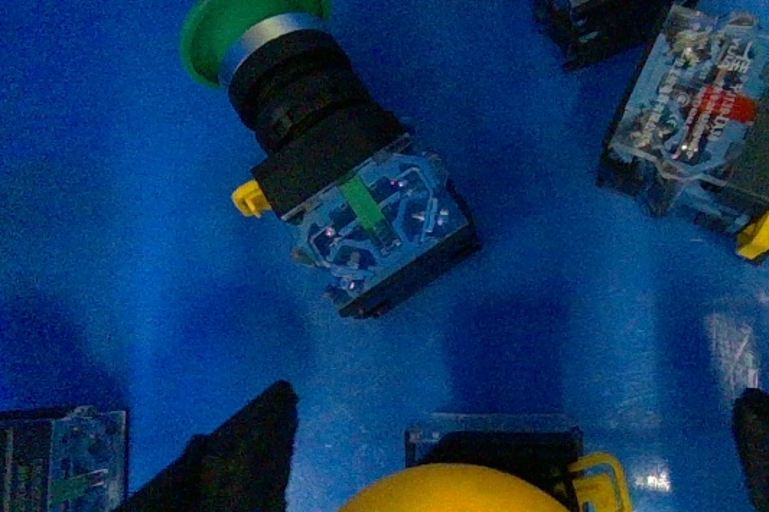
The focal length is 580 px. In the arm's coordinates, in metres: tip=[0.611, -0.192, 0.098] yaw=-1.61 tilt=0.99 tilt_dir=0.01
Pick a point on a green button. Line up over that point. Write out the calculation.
Green button: at (257, 31)
Where the gripper would land: (503, 428)
Gap right in the image ≈ -0.050 m
Gap up in the image ≈ 0.073 m
Image right, in the arm's axes = (cos(yaw), sin(yaw)) = (cos(-1.61), sin(-1.61)) = (-0.039, -0.999)
Image up, in the arm's axes = (-sin(yaw), cos(yaw)) = (0.999, -0.039)
Move = gap right × image right + gap up × image up = -0.050 × (-0.039, -0.999) + 0.073 × (0.999, -0.039) = (0.075, 0.047) m
New position = tip + move = (0.611, -0.192) + (0.075, 0.047) = (0.686, -0.145) m
Length of the move = √(0.075² + 0.047²) = 0.089 m
Lined up before moving (within 0.02 m)? 0.089 ≥ 0.02, so no
